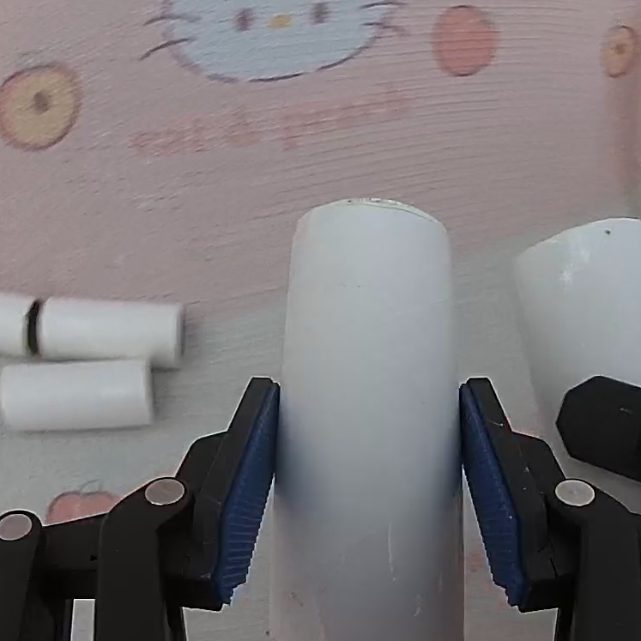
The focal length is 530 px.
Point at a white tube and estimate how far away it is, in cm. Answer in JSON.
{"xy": [369, 434], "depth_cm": 10.3}
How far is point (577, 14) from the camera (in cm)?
48.9
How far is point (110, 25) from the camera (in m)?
0.30
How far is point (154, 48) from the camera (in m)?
0.33
